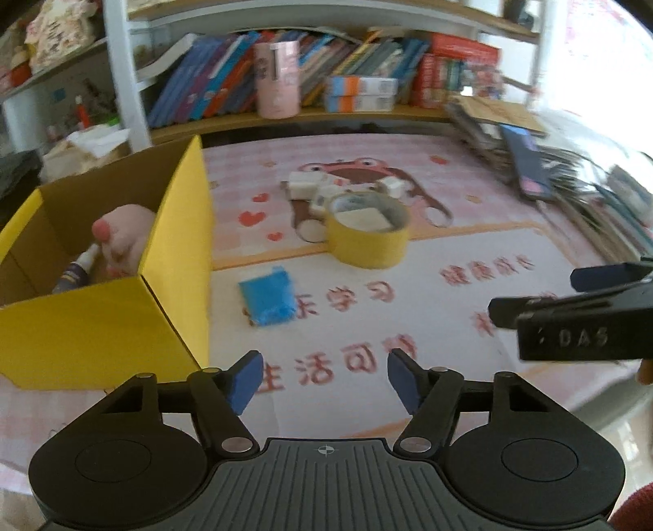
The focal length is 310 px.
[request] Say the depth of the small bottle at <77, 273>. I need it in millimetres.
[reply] Approx. 258 millimetres.
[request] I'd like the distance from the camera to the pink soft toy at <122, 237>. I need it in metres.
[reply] Approx. 0.235 metres.
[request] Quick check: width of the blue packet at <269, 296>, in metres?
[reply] Approx. 0.046 metres.
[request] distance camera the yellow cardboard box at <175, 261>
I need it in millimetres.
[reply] Approx. 185 millimetres.
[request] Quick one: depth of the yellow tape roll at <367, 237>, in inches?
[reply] Approx. 11.2 inches.
